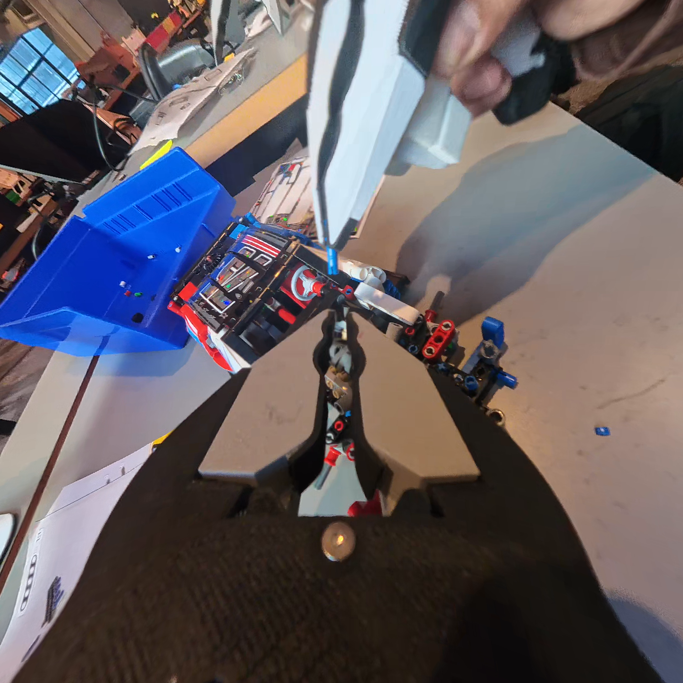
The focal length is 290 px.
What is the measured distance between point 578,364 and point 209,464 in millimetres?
162

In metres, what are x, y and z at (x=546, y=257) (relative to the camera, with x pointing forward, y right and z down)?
(0.170, 0.122, -0.050)

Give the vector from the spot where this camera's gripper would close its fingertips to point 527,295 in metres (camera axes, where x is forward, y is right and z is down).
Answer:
(0.012, 0.107, -0.012)

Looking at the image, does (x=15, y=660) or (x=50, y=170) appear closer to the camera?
(x=15, y=660)

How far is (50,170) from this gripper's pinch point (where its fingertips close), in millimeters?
766

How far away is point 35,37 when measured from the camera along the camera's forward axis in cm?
439.0

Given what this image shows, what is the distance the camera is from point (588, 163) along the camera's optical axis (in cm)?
18.5

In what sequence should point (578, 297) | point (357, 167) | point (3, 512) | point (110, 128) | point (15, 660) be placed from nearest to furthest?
point (357, 167) < point (578, 297) < point (15, 660) < point (3, 512) < point (110, 128)

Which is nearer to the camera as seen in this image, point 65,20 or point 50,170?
point 50,170

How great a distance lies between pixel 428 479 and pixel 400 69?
121 mm

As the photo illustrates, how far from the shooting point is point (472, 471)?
65 mm

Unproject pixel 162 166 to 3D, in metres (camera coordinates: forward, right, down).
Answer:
(0.336, -0.211, -0.205)

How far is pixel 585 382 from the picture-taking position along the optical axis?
5.27 inches

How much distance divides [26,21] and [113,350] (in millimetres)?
7736

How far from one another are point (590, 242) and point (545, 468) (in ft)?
0.418

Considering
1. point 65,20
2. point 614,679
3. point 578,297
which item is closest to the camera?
point 614,679

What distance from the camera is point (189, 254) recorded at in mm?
302

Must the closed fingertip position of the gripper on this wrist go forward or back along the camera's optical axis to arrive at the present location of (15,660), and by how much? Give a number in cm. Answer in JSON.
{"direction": "forward", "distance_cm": 5.6}

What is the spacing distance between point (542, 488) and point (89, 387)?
0.490 m

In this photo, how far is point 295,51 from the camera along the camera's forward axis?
0.351m

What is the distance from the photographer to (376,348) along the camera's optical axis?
10.5 cm

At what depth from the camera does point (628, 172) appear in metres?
0.170

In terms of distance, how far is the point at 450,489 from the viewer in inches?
2.43

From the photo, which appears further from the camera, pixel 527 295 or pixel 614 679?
pixel 527 295

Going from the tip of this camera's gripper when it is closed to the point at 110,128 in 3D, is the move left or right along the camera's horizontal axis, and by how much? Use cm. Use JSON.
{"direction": "left", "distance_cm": 55.5}

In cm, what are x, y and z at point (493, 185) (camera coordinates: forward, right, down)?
(21.4, 11.4, -11.6)

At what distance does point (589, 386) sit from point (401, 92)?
0.145 meters
